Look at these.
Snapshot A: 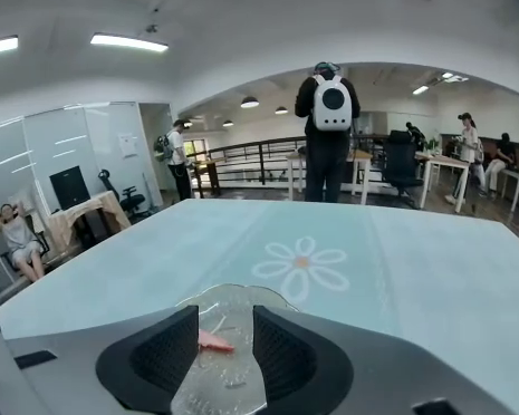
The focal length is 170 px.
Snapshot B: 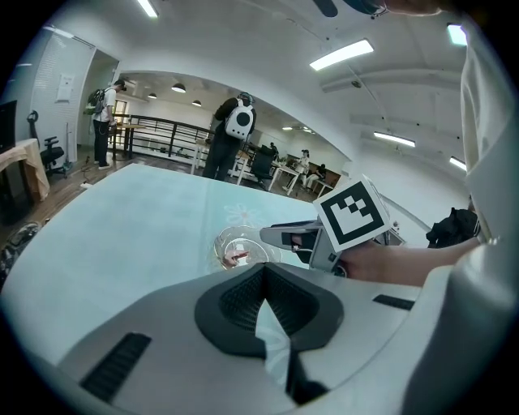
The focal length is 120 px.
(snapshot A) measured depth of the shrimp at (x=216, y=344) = 5.4 inches
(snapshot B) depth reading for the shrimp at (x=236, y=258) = 9.9 inches
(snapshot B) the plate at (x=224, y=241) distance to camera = 11.0 inches
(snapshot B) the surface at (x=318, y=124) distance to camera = 118.2 inches
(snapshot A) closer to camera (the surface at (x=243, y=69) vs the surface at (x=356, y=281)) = The surface at (x=356, y=281)
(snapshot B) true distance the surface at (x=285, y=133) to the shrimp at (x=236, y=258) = 263.0 inches
